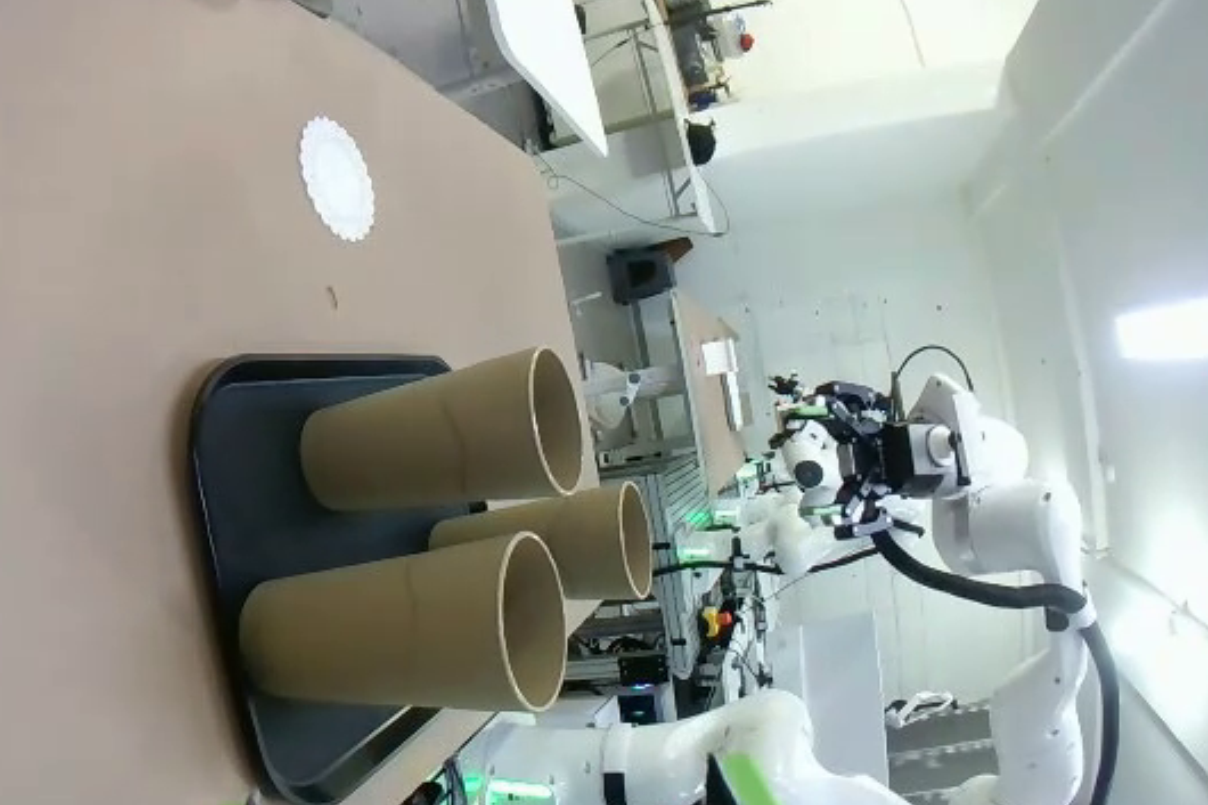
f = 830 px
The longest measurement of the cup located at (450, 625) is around 17 centimeters.
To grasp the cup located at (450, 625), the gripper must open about 7 centimeters.
